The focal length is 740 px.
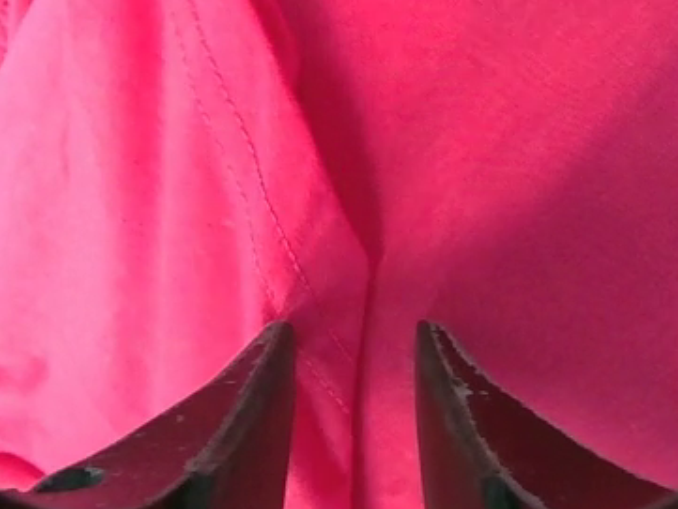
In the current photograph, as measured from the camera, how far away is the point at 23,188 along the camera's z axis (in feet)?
0.634

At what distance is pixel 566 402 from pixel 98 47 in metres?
0.122

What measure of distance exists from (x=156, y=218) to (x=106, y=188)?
0.049ft

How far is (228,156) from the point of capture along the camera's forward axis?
155 millimetres

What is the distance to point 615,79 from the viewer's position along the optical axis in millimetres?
120

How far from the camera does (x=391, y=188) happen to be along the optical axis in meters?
0.147

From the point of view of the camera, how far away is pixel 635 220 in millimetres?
123

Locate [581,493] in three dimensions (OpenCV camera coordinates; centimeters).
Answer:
(2.4, 2.3, 7.1)

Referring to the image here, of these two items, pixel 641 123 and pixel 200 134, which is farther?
pixel 200 134

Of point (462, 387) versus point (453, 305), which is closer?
point (462, 387)

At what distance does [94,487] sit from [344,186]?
92 mm

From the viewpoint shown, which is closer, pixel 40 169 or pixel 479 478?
pixel 479 478

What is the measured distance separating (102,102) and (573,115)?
0.335 ft

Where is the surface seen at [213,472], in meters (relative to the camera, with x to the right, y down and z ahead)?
(-0.013, 0.023, 0.079)

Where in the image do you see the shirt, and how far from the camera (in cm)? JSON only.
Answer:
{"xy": [616, 64], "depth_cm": 12.0}

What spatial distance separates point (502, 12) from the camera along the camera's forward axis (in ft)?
0.420

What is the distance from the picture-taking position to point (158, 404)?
0.608 ft

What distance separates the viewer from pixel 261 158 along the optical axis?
15.0 centimetres
